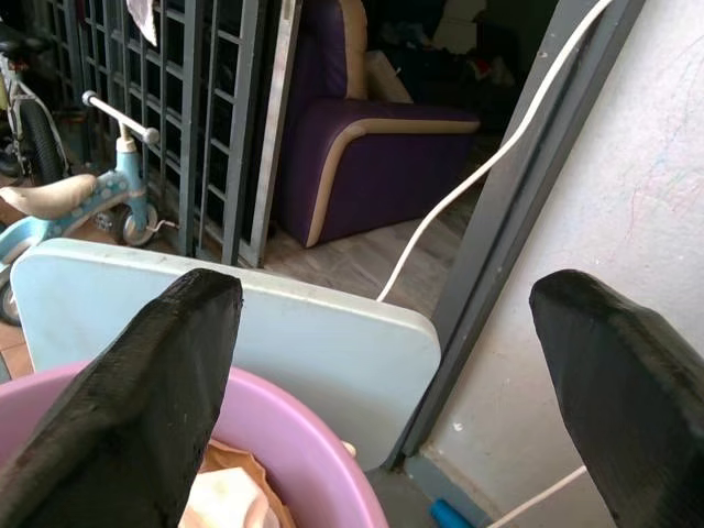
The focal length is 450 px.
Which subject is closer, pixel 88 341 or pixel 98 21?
pixel 88 341

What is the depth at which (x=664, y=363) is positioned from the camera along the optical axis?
6.4cm

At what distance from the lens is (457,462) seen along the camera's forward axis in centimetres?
88.1

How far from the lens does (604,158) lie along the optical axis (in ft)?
1.93

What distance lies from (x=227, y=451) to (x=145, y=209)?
113.2 cm

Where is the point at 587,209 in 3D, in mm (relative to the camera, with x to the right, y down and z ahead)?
(328, -72, 619)

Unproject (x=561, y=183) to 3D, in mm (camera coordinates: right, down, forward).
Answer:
(297, -111, 632)

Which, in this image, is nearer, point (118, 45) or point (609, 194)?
point (609, 194)

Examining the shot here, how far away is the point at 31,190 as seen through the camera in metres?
1.07

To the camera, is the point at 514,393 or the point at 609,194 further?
the point at 514,393

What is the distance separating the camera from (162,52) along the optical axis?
119.9 cm

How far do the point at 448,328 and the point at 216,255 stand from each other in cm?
82.1

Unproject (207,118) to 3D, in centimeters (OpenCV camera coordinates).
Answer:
(-38.1, -37.4, 116.6)

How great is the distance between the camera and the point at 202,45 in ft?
3.61

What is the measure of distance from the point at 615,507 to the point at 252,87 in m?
1.10

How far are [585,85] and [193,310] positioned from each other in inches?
23.80

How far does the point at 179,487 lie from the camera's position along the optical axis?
73 millimetres

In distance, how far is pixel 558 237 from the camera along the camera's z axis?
0.66 metres

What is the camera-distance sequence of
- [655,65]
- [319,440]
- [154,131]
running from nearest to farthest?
[319,440] < [655,65] < [154,131]

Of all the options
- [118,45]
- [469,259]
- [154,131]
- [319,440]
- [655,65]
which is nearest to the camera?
[319,440]

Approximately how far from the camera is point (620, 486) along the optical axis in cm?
7.4

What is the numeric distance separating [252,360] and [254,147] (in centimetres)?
95.0

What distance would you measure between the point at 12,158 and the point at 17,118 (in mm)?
240
